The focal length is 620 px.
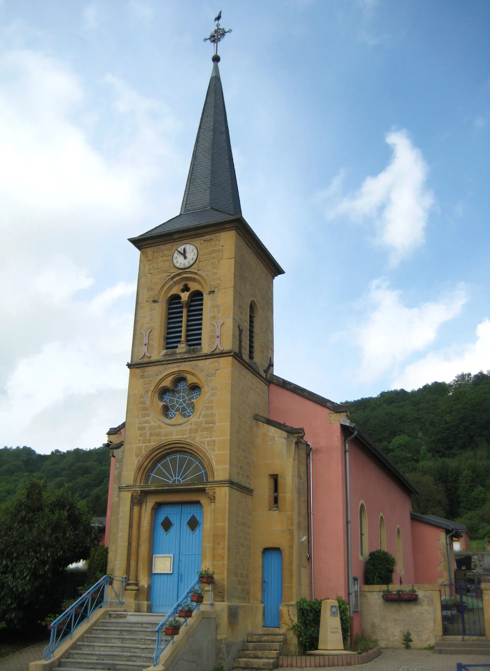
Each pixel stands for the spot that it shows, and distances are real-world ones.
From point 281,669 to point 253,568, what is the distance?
2795 millimetres

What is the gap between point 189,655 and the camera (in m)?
12.7

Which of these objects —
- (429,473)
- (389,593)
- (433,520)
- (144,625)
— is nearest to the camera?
(144,625)

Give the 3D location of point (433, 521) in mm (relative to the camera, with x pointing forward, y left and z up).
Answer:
(28062, -8503, -8392)

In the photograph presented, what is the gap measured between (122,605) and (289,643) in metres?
4.16

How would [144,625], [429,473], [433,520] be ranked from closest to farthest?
[144,625]
[433,520]
[429,473]

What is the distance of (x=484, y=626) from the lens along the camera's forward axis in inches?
650

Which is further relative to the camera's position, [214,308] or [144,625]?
[214,308]

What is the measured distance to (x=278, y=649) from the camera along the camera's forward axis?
14.5 metres

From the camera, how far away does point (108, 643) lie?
1350cm

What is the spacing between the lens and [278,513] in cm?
1636

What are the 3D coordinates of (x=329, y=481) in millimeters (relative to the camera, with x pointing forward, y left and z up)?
(17219, -2326, -4033)

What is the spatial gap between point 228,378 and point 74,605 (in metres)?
6.46

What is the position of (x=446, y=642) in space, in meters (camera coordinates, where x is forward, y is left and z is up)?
(15.52, -5.03, -7.64)

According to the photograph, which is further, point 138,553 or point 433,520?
point 433,520

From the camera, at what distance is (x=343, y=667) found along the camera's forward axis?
13.6 meters

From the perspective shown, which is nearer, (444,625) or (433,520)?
(444,625)

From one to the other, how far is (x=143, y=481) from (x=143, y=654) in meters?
4.55

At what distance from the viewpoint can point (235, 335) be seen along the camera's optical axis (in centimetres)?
1727

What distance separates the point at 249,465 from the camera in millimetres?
16828

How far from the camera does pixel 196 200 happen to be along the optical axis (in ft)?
66.3

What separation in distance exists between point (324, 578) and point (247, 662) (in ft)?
10.6

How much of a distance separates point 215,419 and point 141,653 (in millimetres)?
5656
